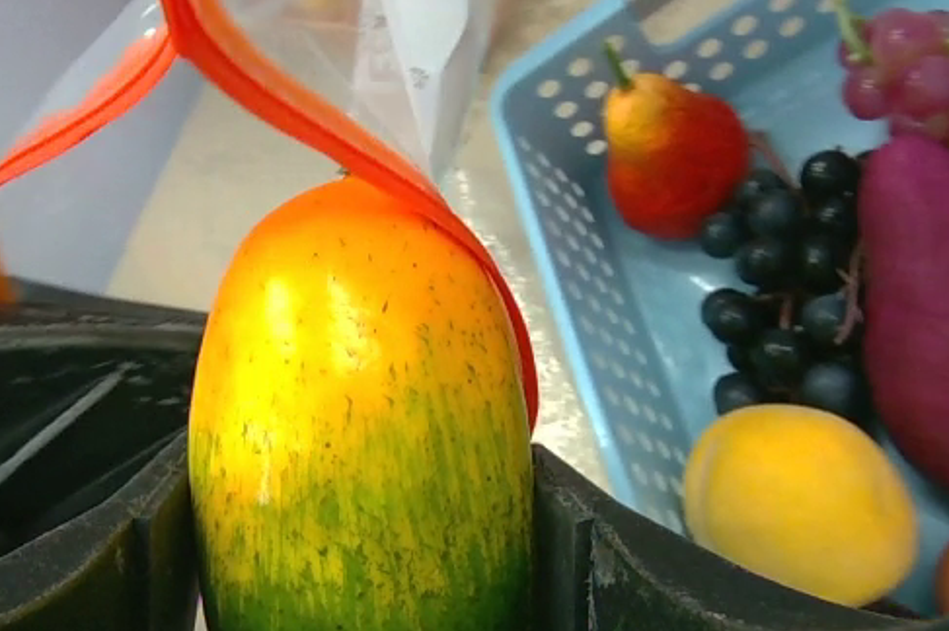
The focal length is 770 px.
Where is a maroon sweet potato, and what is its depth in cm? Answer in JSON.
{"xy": [918, 193], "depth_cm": 23.1}
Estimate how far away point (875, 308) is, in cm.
24.4
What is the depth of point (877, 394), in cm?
24.4
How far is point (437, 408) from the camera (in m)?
0.108
